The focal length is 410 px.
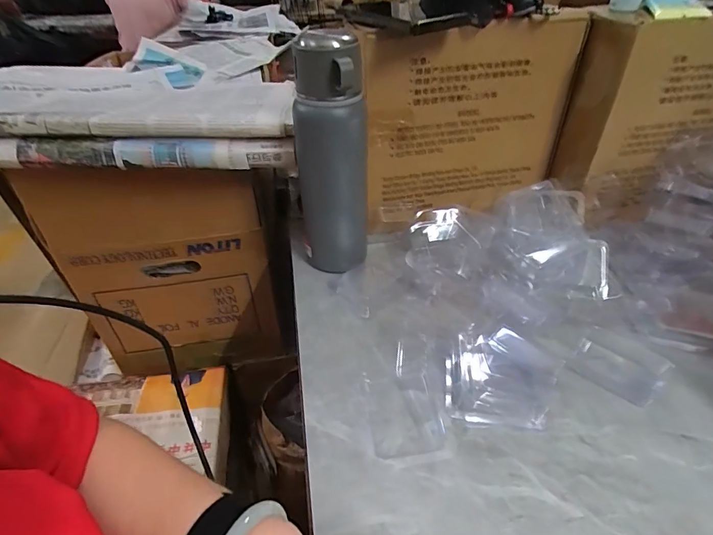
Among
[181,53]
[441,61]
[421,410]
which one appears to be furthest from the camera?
[181,53]

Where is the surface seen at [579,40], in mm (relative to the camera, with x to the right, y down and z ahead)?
(266, -271, 487)

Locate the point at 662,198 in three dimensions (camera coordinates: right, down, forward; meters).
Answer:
(0.435, -0.098, 0.580)

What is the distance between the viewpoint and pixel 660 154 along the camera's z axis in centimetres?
55.1

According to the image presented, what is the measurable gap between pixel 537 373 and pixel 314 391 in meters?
0.225

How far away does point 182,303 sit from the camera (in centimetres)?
73.2

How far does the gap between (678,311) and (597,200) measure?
194 millimetres

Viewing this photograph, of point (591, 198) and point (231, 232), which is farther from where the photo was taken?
point (231, 232)

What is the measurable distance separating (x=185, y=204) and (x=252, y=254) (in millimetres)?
140

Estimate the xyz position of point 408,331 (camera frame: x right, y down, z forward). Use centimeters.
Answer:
(5.8, 7.1, 45.6)

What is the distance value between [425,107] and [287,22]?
1019mm

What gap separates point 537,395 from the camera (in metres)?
0.392

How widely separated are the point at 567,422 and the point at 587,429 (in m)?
0.017

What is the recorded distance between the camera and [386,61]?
0.455m

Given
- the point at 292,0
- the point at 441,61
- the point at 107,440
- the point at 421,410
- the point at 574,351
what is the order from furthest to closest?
the point at 292,0, the point at 441,61, the point at 574,351, the point at 421,410, the point at 107,440

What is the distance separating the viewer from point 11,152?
0.476 m

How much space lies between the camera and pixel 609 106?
1.618 ft

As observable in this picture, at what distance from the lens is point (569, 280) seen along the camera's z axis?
1.562 feet

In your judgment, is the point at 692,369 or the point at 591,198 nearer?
the point at 692,369

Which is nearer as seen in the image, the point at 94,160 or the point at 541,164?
the point at 94,160

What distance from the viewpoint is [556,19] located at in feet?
1.540

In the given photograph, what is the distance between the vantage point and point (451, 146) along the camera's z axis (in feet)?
1.794

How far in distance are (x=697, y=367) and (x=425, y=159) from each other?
0.381m
